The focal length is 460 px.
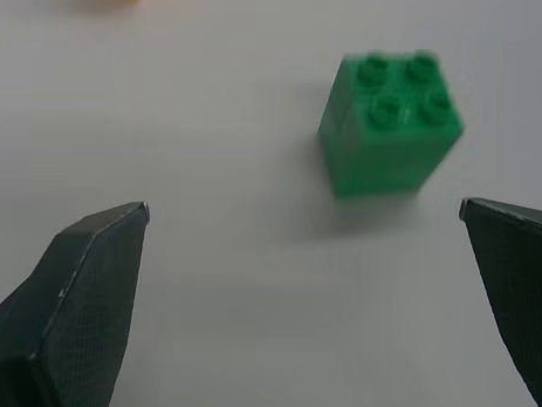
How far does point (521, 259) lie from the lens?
8.1cm

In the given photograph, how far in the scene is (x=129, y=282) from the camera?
0.087 metres

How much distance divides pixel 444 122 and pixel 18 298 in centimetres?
11.2

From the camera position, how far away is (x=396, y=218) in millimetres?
143

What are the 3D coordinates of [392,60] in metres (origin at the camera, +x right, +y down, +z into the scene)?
(0.037, -0.043, 0.139)

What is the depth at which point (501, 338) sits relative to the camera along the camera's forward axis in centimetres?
9.5

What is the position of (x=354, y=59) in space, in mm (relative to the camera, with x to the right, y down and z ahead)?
(25, -43, 137)

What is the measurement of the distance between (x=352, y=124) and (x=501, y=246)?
0.060 m

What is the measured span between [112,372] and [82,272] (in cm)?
2.0

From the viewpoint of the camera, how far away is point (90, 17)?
172 mm

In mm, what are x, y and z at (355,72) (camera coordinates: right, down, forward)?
(25, -39, 136)

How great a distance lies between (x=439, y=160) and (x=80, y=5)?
0.145m

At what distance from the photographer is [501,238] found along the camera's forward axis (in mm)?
86

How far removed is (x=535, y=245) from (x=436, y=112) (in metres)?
0.060

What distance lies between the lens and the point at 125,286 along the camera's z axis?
0.277ft

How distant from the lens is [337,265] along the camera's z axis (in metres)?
0.133

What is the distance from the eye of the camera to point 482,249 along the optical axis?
93mm
